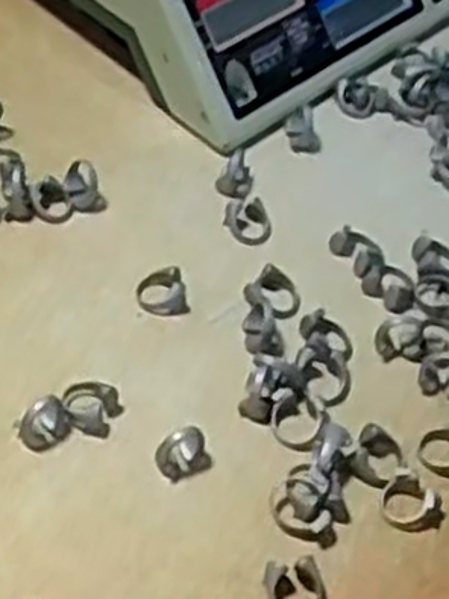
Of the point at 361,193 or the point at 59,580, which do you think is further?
the point at 361,193

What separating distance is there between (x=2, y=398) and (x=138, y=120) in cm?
20.7

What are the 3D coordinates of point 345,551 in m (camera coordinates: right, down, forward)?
(0.049, 0.103, 0.452)

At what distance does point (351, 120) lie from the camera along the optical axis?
2.091 feet

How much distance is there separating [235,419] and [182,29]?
0.222 meters

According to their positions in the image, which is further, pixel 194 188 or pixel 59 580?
pixel 194 188

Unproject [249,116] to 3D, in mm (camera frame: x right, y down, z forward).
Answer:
(14, -103, 599)

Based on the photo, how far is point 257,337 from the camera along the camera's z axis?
51.1 cm

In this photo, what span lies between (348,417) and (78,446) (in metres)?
0.121

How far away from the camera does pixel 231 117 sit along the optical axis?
59.3 cm

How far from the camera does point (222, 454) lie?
0.471m

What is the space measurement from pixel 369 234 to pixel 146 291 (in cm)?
12.5

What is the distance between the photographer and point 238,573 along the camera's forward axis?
1.425 feet

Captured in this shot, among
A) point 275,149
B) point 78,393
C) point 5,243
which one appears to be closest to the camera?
point 78,393

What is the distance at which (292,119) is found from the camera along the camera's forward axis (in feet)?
2.006

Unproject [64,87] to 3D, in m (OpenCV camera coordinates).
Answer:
(-0.094, -0.124, 0.618)

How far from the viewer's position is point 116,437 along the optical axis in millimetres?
469

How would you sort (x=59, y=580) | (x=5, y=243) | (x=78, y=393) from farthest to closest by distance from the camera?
(x=5, y=243)
(x=78, y=393)
(x=59, y=580)

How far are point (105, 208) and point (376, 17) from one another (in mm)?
232

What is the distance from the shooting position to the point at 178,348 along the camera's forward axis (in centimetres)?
50.8

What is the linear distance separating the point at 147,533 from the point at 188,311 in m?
0.121

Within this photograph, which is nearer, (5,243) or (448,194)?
(5,243)

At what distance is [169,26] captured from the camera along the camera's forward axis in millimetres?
575
